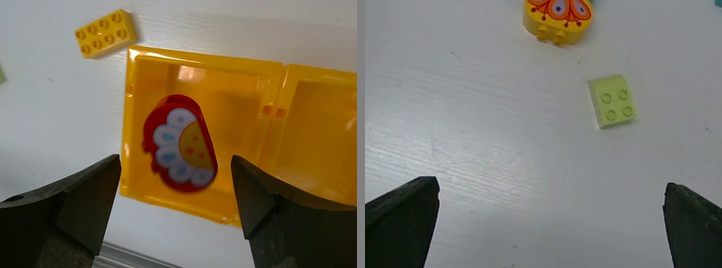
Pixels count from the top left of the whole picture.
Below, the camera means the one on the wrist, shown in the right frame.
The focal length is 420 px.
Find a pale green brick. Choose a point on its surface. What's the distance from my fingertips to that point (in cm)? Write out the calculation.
Where the fingertips would meet: pixel (548, 190), depth ≈ 14.9 cm
Pale green brick: pixel (611, 100), depth ≈ 38.2 cm
Forward = object depth - fingertip depth = 38.2 - 14.9 = 23.3 cm
Right of the fingertips ≈ 4.8 cm
Down from the fingertips ≈ -5.5 cm
Straight-line distance = √(forward² + right² + down²) = √(23.3² + 4.8² + (-5.5)²) = 24.4 cm
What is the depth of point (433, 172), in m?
0.368
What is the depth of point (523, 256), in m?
0.369
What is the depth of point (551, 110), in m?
0.392
